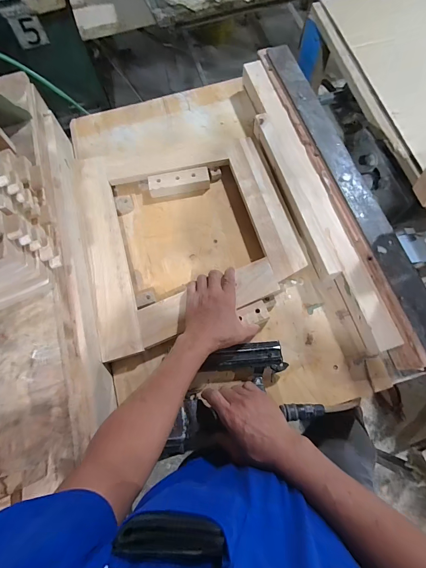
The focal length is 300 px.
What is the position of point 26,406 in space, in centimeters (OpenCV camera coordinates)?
(-25.5, 16.8, 40.7)

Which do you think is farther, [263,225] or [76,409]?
[263,225]

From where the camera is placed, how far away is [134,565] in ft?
0.686

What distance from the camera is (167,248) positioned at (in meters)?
0.652

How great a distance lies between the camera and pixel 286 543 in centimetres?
27.4

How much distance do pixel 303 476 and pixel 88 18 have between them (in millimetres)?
1526

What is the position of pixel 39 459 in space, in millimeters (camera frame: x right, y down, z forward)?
(-224, 227, 383)

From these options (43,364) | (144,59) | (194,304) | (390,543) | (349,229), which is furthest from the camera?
(144,59)

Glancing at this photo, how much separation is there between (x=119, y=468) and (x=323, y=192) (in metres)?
0.580

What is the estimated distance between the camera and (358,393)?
53.3cm

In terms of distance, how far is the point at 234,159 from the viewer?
670 millimetres

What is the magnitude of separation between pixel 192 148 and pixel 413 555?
0.772 metres

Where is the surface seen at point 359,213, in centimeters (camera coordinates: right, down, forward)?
(28.2, -13.6, 57.4)

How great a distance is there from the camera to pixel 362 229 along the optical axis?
0.564m

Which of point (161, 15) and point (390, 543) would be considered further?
point (161, 15)

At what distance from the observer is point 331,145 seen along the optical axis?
2.072 ft

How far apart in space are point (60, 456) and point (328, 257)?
20.66 inches

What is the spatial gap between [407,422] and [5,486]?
1499 millimetres

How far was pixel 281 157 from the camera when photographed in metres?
0.634

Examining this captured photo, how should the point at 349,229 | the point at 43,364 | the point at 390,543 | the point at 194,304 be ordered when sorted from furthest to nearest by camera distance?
the point at 349,229
the point at 194,304
the point at 43,364
the point at 390,543

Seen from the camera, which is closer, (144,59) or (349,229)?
(349,229)

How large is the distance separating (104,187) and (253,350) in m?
0.473

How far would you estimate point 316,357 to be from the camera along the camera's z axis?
0.565 m
